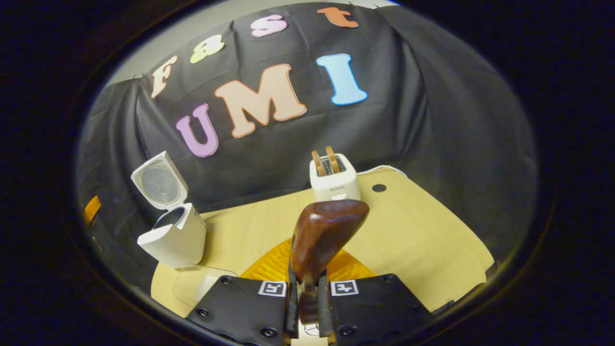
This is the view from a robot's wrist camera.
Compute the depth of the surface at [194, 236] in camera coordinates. 397 millimetres
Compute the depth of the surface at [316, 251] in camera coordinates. 72 millimetres
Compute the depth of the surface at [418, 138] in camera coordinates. 636 millimetres
